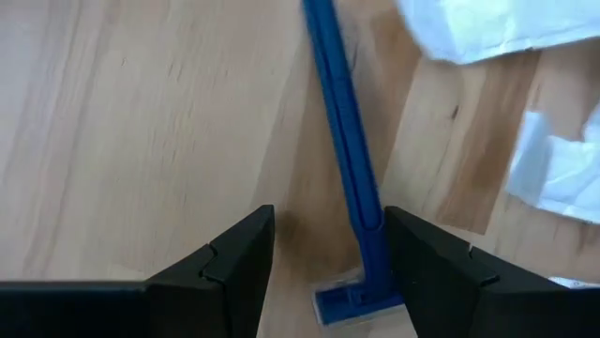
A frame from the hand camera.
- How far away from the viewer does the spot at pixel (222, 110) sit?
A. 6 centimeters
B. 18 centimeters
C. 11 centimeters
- C.
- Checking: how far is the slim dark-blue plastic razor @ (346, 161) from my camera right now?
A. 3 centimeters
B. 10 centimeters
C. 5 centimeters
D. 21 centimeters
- B.
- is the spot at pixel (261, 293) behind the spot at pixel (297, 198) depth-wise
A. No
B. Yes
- A.
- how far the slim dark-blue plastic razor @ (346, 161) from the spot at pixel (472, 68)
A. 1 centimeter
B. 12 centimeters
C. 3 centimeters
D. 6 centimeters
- D.
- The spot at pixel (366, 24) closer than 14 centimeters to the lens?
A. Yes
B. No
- A.
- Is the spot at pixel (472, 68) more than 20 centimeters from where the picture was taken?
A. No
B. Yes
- A.
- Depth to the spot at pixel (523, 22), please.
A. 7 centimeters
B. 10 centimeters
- B.
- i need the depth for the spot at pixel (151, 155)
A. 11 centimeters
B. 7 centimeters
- A.
